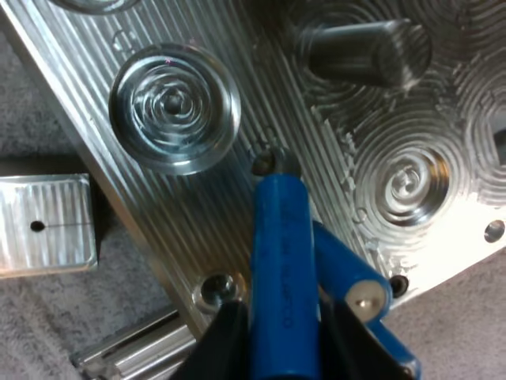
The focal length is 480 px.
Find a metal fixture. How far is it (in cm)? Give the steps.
Pixel: (175, 103)
Opposite edges: (174, 43), (174, 174)
Apparent size = 174 - 43 = 131 px
Real size ≈ 4.1 cm
Depth = focal length * real size / apparent size = 480 * 4.1 / 131 = 15.0 cm
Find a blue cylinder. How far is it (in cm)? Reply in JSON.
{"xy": [283, 332], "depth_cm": 9.5}
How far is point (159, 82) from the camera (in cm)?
15.3
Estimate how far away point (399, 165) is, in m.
0.181
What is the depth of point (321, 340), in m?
0.098
